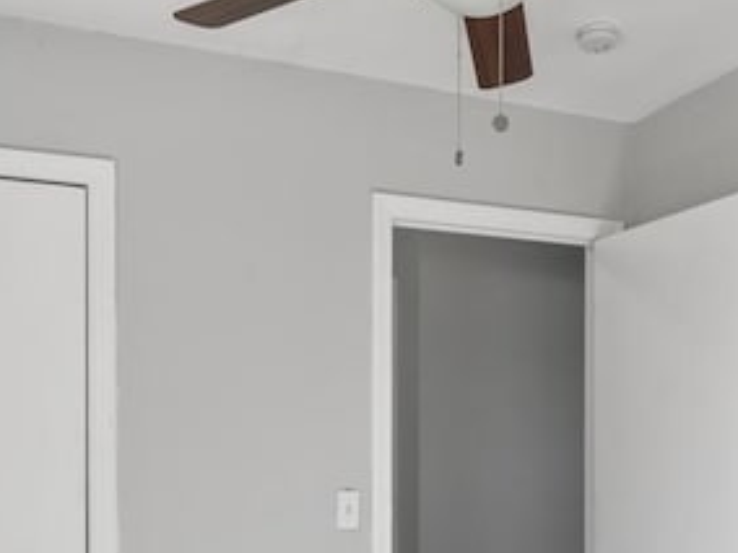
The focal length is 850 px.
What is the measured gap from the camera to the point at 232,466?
2.28 metres

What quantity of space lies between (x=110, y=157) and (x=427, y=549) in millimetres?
2300

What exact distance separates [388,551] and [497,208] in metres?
1.09

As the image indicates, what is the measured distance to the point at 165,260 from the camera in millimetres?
2301

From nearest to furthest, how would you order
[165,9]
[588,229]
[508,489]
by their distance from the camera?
[165,9]
[588,229]
[508,489]

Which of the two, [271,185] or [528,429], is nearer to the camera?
[271,185]

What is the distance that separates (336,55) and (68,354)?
1067mm

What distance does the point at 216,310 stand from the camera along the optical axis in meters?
2.33

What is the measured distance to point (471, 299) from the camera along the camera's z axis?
393 centimetres

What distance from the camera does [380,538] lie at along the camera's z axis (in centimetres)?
238

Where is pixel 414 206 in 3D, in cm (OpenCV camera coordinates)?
(14, -20, 256)

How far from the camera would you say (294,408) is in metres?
2.36

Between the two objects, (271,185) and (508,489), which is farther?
(508,489)

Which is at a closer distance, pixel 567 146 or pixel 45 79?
pixel 45 79

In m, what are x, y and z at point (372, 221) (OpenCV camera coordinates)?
(0.02, -0.15, 2.51)

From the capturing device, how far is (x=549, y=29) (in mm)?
2221

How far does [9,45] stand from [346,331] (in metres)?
1.10

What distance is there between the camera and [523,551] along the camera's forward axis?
12.7 ft

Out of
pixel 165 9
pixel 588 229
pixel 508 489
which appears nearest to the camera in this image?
pixel 165 9

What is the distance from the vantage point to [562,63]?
242 centimetres

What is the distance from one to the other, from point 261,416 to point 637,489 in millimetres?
1118

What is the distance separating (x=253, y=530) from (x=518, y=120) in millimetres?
1486

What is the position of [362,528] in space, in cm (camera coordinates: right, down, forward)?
(-2, 72, 237)
